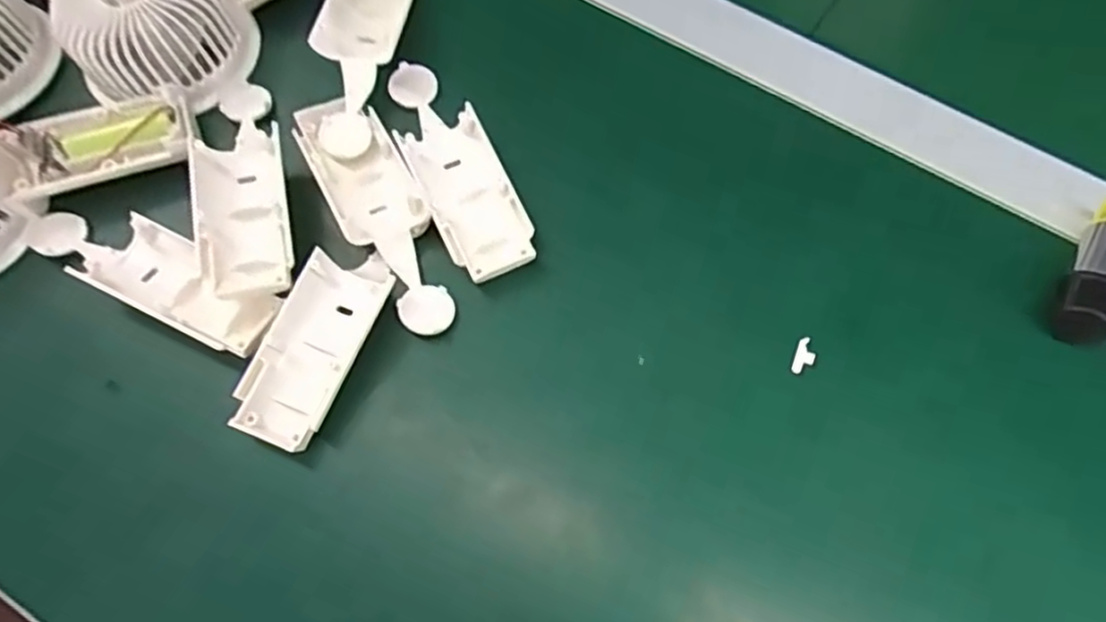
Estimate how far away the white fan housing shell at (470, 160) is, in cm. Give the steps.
Edge pixels: (403, 61), (509, 272)
Real size ≈ 11.4 cm
Size in the image = √((509 − 403)² + (272 − 61)²) = 236 px
Focal length ≈ 700 px
Depth = focal length × real size ÷ size in the image = 700 × 11.4 ÷ 236 = 33.8 cm
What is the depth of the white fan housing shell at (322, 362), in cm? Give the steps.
Edge pixels: (372, 255), (271, 445)
Real size ≈ 9.4 cm
Size in the image = √((372 − 271)² + (445 − 255)²) = 215 px
Depth = focal length × real size ÷ size in the image = 700 × 9.4 ÷ 215 = 30.6 cm
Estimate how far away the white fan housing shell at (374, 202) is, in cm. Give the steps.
Edge pixels: (326, 102), (440, 335)
Real size ≈ 12.1 cm
Size in the image = √((440 − 326)² + (335 − 102)²) = 259 px
Depth = focal length × real size ÷ size in the image = 700 × 12.1 ÷ 259 = 32.7 cm
